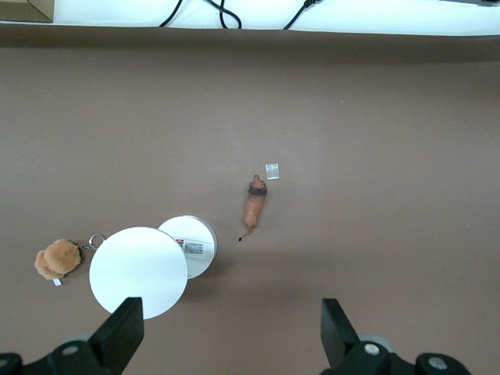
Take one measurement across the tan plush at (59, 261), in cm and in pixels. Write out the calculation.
True span: about 5.9 cm
Edges: (49, 246), (66, 273)
Apparent span = sqrt((66 - 49)^2 + (273 - 246)^2) = 32 px
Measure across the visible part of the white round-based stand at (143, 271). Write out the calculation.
True span: about 11.6 cm
Edges: (91, 262), (186, 280)
Apparent span = sqrt((186 - 91)^2 + (280 - 262)^2) = 97 px
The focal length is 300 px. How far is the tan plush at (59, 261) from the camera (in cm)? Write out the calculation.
Distance = focal length * true span / apparent span = 300 * 5.9 / 32 = 55.3 cm
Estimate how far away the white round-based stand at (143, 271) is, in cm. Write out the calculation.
Distance = focal length * true span / apparent span = 300 * 11.6 / 97 = 35.9 cm
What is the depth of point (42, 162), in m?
0.596
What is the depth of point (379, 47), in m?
0.601
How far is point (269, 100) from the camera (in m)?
0.599
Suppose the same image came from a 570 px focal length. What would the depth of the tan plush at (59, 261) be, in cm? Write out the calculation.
Distance = focal length * true span / apparent span = 570 * 5.9 / 32 = 105.1 cm
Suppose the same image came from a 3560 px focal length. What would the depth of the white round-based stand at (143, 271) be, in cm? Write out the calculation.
Distance = focal length * true span / apparent span = 3560 * 11.6 / 97 = 425.7 cm
